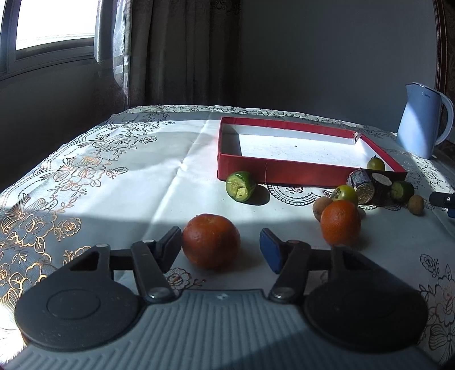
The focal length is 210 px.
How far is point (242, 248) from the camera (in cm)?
17.1
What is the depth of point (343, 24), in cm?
89.8
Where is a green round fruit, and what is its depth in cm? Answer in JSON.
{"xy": [343, 193], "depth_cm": 19.9}
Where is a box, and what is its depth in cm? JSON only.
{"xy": [289, 153], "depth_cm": 34.0}
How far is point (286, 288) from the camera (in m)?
0.062
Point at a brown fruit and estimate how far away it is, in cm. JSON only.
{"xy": [210, 239], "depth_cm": 13.7}
